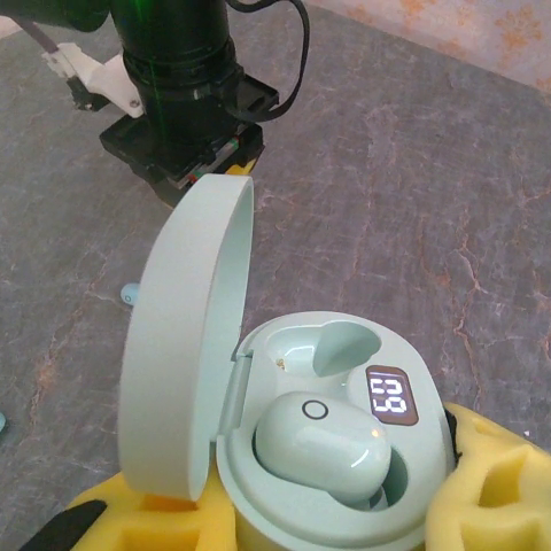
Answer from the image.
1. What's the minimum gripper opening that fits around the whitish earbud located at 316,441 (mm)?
14 mm
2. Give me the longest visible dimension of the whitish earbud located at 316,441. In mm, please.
21 mm
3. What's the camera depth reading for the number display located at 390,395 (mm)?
82 mm
